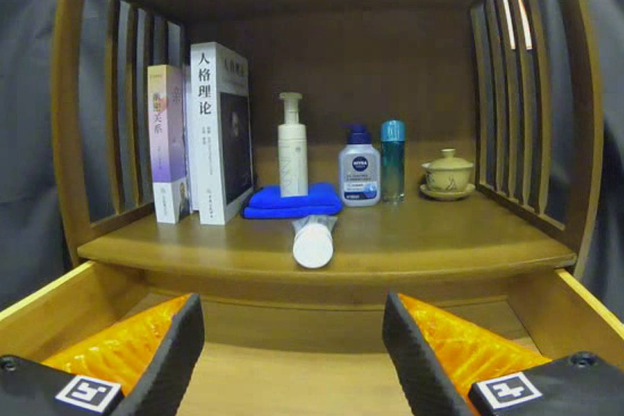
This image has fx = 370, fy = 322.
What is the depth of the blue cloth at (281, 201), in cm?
50.8
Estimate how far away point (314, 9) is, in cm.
60.5
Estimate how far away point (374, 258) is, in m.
0.342
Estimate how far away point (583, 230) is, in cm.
27.5
